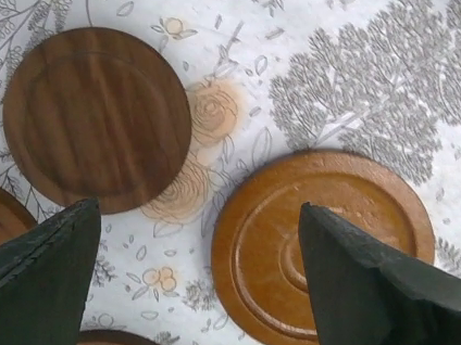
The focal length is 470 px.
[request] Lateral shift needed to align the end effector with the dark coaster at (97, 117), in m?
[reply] 0.049 metres to the left, more or less.
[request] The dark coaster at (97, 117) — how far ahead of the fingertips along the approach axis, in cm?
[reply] 7.5 centimetres from the fingertips.
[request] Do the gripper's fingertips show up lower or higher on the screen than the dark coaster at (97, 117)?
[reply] In the image, the gripper's fingertips appear lower than the dark coaster at (97, 117).
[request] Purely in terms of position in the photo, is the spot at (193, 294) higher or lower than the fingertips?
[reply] In the photo, the spot at (193, 294) appears lower than the fingertips.
